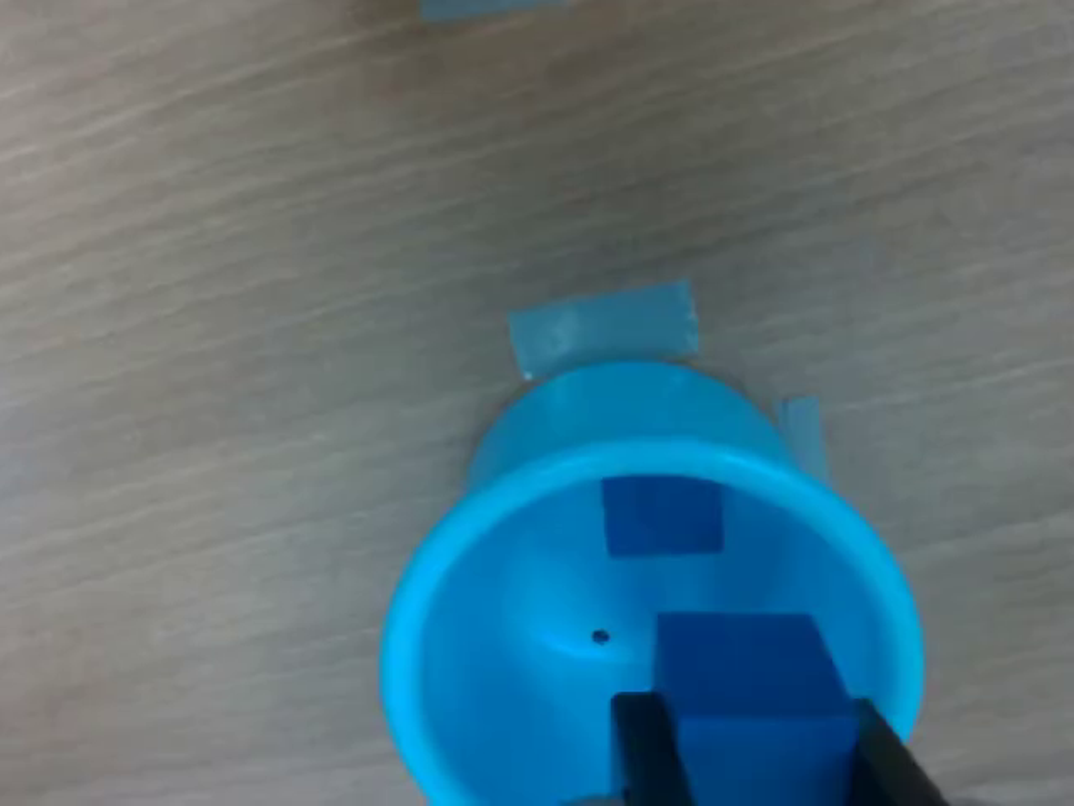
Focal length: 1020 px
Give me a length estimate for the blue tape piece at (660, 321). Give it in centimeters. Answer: 4.4 cm
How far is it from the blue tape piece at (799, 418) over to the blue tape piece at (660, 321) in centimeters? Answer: 4.2 cm
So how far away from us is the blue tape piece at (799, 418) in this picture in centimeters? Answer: 25.0 cm
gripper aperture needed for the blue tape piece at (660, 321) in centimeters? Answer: 1.6 cm
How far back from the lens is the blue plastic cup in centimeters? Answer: 25.7 cm
